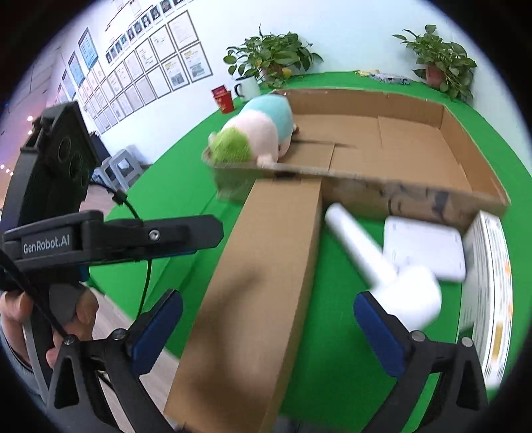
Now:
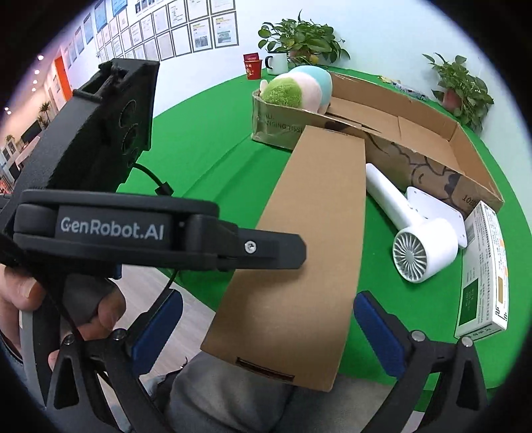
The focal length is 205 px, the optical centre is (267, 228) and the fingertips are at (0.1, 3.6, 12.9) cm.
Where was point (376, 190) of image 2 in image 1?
[342, 239]
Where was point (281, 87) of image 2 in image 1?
[223, 144]
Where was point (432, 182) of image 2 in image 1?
[415, 207]
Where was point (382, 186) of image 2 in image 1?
[347, 235]
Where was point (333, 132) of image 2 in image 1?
[286, 180]
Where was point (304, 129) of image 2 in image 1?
[253, 185]
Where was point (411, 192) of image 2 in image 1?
[388, 228]
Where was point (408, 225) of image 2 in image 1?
[376, 282]
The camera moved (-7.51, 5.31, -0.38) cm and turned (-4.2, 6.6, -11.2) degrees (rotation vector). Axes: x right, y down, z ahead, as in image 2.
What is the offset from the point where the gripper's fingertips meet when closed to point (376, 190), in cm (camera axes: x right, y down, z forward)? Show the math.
Match in image 1: (342, 239)
Lens distortion: too large to triangulate
Depth ≈ 21.0 cm
Right of the camera ≈ 12.6 cm
Down from the camera ≈ -4.5 cm
Offset = (right, down, depth) − fingertips = (12.6, -4.5, 21.0) − (0.1, 3.6, 12.9) = (12.5, -8.1, 8.1) cm
Is that point where the fingertips would close? no
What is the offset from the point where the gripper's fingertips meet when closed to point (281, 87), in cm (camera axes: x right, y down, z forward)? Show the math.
Match in image 1: (223, 144)
Lens distortion: too large to triangulate
Depth ≈ 22.3 cm
Right of the camera ≈ 1.9 cm
Down from the camera ≈ -18.7 cm
Offset = (right, down, depth) − fingertips = (1.9, -18.7, 22.3) − (0.1, 3.6, 12.9) = (1.8, -22.3, 9.4) cm
Is that point where the fingertips would close? no
